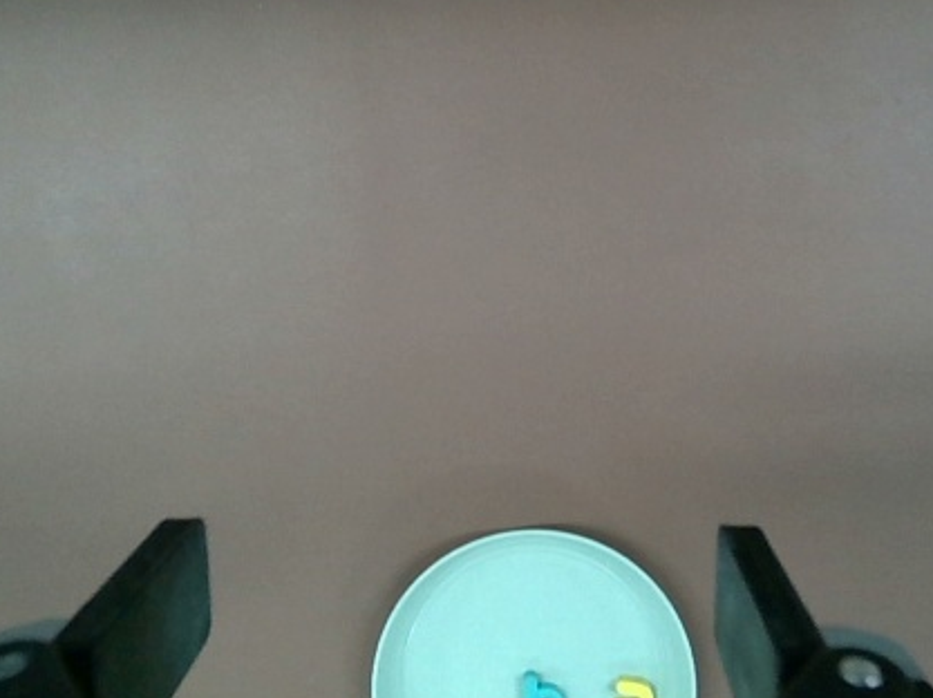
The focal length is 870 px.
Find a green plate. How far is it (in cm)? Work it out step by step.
Position in the image: (553, 607)
Opposite edges: (379, 646), (690, 646)
Size in the image = 690 - 379 = 311 px
True size ≈ 19.5 cm
Depth = focal length · true size / size in the image = 870 · 19.5 / 311 = 54.5 cm
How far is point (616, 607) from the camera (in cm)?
54.6
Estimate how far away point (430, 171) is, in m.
0.554
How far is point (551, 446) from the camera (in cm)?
55.1
